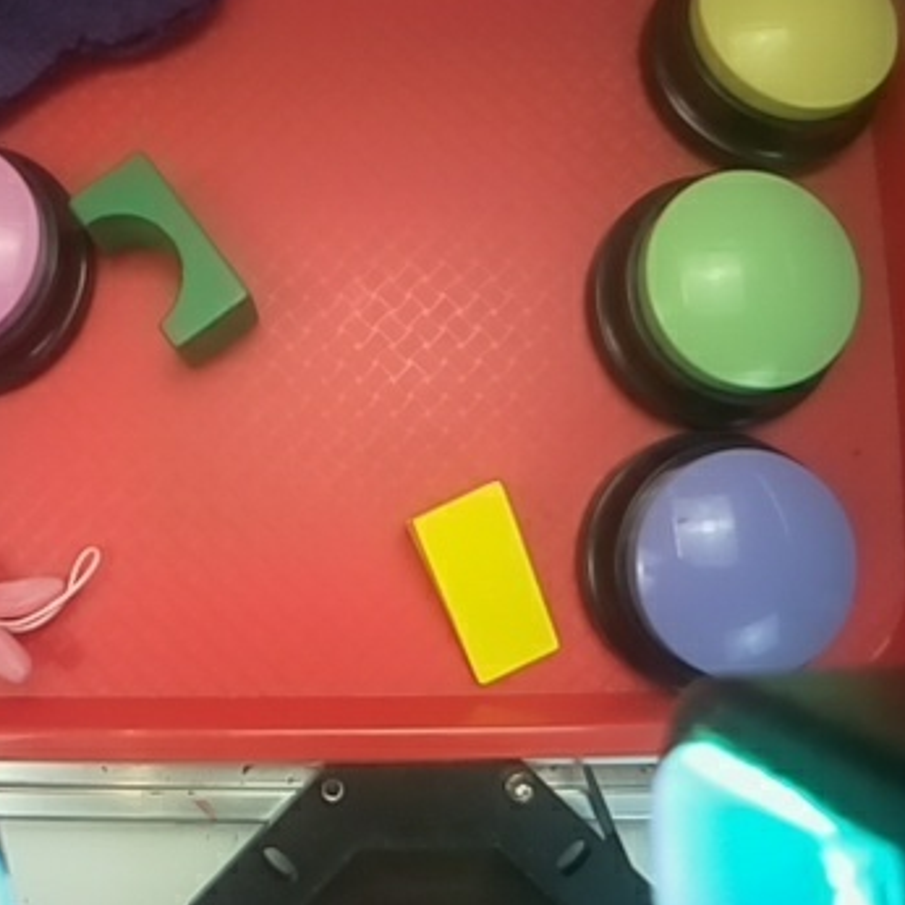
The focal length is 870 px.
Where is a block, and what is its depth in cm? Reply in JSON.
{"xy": [184, 249], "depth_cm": 27.0}
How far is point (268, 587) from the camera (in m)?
0.293
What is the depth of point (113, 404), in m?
0.296
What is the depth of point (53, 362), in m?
0.294
